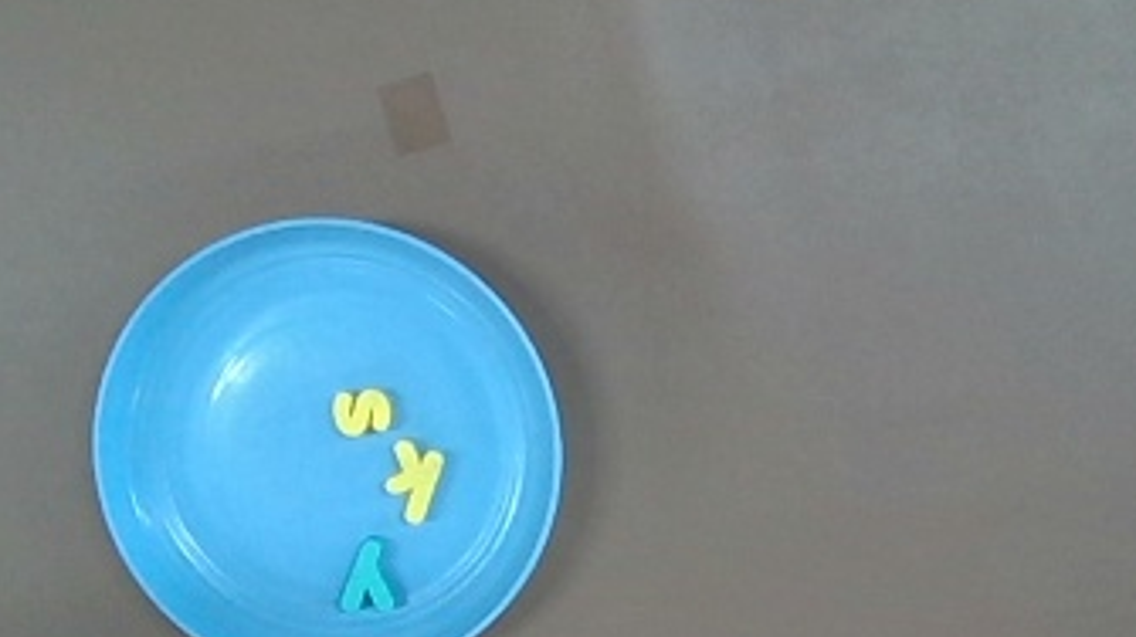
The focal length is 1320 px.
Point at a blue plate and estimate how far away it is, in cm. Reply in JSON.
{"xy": [262, 526], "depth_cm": 57.7}
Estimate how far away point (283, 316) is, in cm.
56.2
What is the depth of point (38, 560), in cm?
58.6
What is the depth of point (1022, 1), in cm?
54.8
